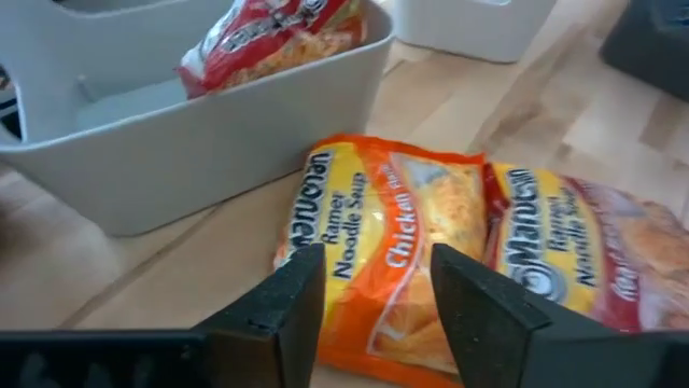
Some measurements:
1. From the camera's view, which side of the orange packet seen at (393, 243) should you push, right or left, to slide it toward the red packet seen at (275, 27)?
Right.
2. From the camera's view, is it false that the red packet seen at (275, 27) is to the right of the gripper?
Yes.
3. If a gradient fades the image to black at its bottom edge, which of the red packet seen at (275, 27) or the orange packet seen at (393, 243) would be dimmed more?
The orange packet.
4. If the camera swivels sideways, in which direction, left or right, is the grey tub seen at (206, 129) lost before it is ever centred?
Right.
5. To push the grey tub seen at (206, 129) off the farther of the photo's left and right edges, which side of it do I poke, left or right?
Left.
